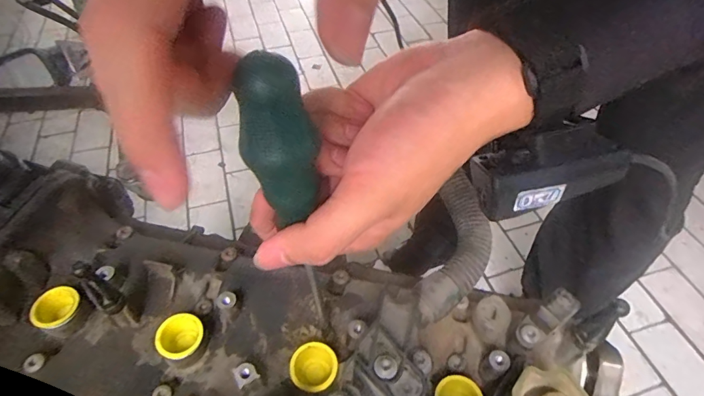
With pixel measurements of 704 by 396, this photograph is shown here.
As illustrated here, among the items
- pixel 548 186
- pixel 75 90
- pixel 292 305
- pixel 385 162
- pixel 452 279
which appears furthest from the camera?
pixel 75 90

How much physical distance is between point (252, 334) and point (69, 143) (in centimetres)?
124.0

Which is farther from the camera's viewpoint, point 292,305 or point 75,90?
point 75,90

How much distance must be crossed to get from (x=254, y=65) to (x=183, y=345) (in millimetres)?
209

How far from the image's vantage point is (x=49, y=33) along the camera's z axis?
5.440ft

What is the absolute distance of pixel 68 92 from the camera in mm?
1330

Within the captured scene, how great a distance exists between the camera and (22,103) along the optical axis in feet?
4.218

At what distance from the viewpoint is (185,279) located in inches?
12.08

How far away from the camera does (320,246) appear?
7.22 inches

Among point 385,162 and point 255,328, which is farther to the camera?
point 255,328

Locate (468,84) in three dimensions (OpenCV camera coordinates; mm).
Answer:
(51, -49, 185)

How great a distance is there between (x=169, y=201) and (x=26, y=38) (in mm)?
1956

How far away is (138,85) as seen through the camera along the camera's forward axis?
0.110m

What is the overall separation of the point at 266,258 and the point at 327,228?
0.111 ft

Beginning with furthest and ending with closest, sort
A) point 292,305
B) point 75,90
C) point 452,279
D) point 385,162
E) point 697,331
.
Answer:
point 75,90 > point 697,331 > point 292,305 > point 452,279 > point 385,162

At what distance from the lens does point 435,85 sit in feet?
0.623

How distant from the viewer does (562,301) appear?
0.853 ft

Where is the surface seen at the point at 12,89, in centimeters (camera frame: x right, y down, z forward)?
(-103.0, -32.9, 129.4)

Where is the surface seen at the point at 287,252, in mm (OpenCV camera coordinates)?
(-28, 24, 189)

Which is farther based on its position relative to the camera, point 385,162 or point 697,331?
point 697,331

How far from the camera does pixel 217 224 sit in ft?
3.601

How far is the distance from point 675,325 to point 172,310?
96.8cm

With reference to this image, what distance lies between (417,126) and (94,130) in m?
1.325
